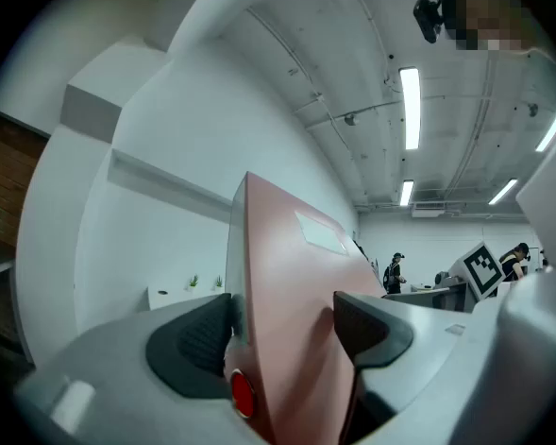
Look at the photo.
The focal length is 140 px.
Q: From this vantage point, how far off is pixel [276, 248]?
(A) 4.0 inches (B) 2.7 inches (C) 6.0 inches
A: (A)
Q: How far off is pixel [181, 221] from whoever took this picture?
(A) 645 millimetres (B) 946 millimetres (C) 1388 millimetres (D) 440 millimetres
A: (B)
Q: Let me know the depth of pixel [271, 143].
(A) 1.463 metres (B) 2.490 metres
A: (A)
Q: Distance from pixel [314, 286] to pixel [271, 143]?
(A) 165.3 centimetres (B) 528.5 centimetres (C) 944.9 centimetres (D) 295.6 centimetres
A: (A)
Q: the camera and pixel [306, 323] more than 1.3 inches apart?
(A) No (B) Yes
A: (B)
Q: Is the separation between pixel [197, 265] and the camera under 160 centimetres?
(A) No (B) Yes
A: (B)
